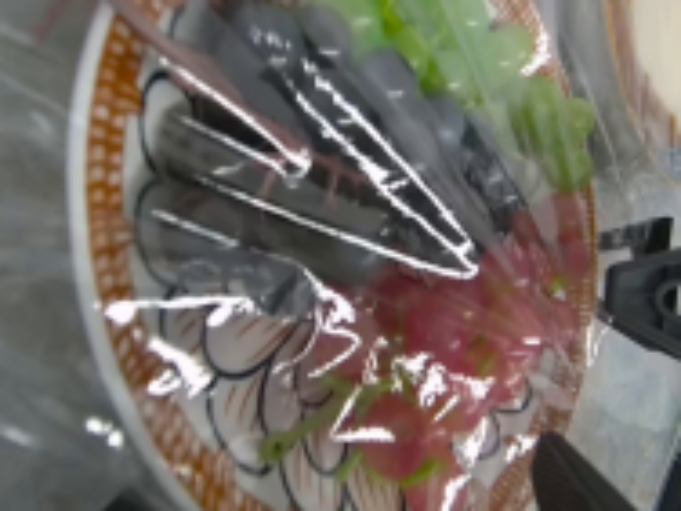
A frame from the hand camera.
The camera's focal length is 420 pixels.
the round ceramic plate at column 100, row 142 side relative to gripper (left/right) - left
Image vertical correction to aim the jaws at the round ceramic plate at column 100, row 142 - up
